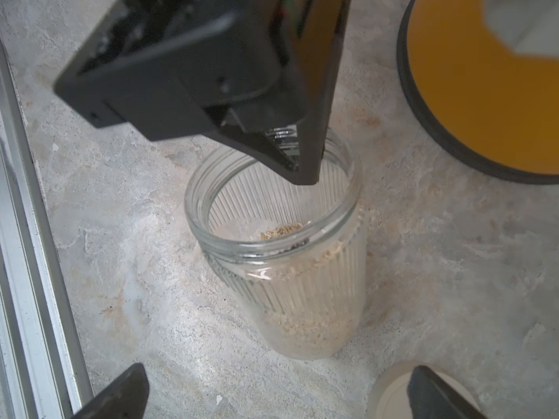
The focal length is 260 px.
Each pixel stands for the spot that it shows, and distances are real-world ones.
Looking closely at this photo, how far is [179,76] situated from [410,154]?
24.3 cm

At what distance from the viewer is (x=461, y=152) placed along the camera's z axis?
0.246m

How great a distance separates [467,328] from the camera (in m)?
0.220

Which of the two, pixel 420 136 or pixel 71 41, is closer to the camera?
pixel 420 136

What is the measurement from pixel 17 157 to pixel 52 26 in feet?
0.483

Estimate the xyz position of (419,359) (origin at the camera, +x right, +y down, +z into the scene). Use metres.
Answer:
(0.117, 0.117, 0.217)

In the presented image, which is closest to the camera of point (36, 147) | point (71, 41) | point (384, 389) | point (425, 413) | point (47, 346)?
point (425, 413)

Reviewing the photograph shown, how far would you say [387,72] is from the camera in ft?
0.899

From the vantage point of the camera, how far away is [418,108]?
0.839 ft

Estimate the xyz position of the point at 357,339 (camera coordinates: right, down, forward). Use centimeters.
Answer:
(6.7, 10.4, 22.2)

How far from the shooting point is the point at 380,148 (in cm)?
25.8

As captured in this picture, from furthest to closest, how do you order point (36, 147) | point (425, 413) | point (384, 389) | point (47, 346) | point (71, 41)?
point (71, 41) > point (36, 147) > point (47, 346) > point (384, 389) > point (425, 413)

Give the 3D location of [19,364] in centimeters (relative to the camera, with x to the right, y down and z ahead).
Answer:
(-23.3, 13.0, 23.0)

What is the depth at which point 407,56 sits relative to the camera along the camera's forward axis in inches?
10.21

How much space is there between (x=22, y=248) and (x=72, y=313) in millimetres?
79

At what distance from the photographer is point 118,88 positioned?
0.071m

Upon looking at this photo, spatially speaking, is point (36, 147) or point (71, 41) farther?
point (71, 41)

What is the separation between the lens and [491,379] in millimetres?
211

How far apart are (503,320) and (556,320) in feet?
0.142

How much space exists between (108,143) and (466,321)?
370 millimetres

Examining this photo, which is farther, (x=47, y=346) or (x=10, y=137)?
(x=10, y=137)

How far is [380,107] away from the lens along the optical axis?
10.52 inches

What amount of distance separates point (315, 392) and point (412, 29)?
0.315 metres
